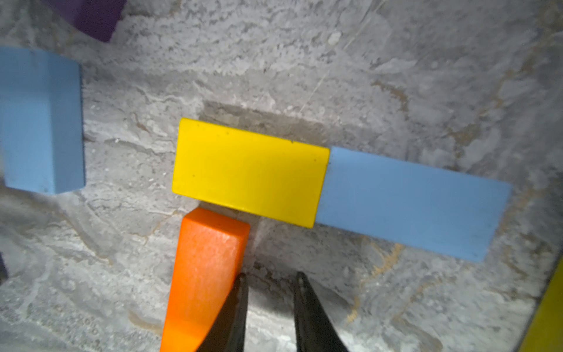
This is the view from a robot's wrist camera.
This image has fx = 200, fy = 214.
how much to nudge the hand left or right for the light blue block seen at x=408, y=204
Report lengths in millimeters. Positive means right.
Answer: 46
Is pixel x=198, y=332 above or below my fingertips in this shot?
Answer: below
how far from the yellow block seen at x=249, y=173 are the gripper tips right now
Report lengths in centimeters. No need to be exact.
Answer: 6
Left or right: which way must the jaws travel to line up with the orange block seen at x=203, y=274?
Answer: left
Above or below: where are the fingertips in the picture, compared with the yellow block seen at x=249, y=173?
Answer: below
